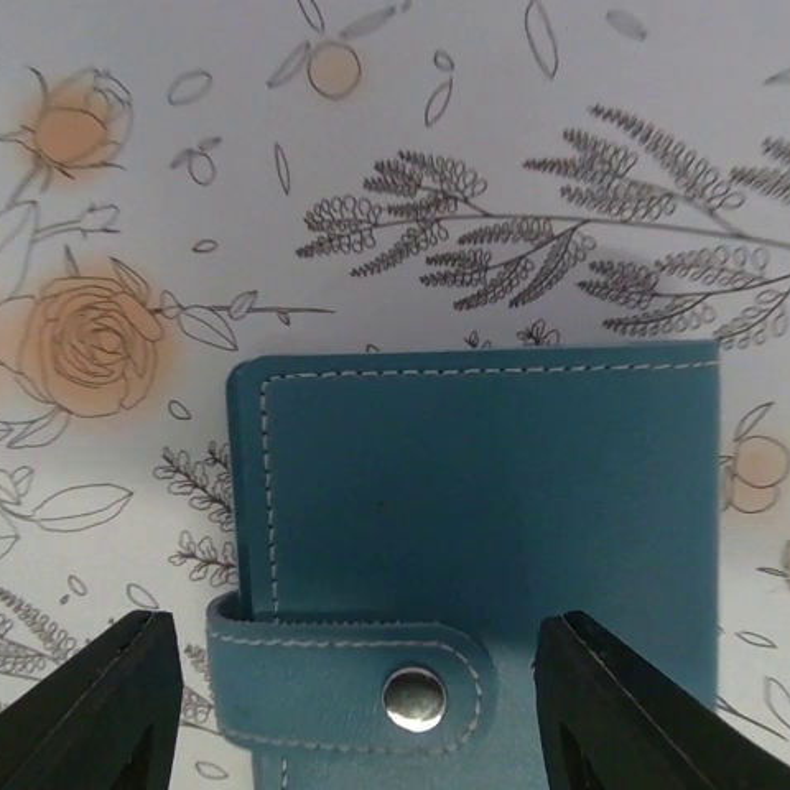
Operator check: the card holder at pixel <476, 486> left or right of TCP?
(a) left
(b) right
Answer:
(b) right
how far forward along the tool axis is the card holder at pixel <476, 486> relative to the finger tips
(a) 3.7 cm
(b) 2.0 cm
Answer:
(b) 2.0 cm
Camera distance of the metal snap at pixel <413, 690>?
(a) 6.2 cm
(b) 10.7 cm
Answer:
(b) 10.7 cm
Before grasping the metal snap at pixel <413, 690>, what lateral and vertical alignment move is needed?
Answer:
right: 0.8 cm / down: 1.4 cm
